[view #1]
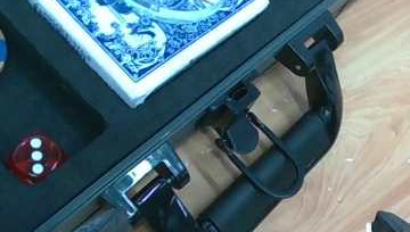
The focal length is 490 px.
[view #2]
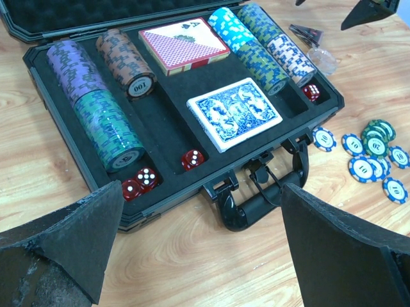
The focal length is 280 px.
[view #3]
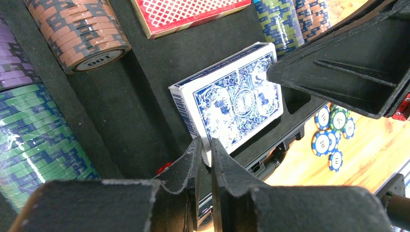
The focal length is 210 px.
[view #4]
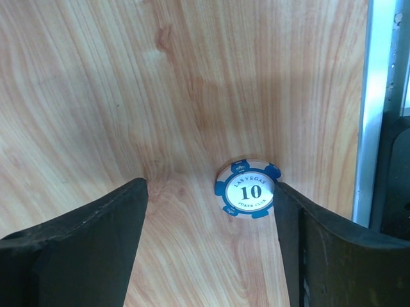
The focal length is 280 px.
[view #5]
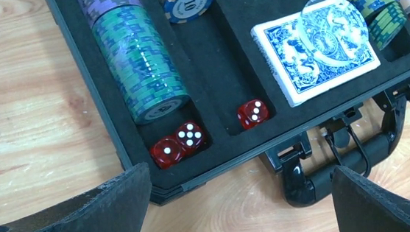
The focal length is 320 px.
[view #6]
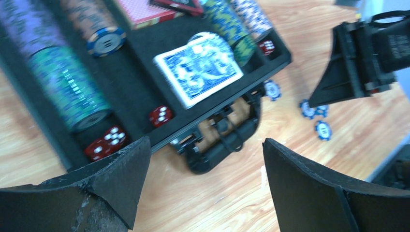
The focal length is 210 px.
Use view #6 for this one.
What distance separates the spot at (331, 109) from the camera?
0.412 m.
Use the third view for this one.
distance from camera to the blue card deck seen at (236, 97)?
0.156 m.
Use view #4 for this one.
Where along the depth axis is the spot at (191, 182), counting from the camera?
0.149 m.
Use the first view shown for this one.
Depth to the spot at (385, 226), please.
0.128 m.
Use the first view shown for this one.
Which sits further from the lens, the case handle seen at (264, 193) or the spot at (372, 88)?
The spot at (372, 88).
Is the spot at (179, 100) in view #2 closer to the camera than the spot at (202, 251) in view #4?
No.
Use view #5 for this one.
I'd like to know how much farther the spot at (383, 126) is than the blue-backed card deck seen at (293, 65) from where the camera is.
0.044 m.
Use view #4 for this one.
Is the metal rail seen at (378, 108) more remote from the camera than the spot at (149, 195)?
No.
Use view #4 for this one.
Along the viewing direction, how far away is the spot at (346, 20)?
0.105 m.
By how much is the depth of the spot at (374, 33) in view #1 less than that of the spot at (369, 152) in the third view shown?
0.072 m.
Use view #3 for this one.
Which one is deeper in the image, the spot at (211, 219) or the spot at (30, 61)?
The spot at (211, 219).
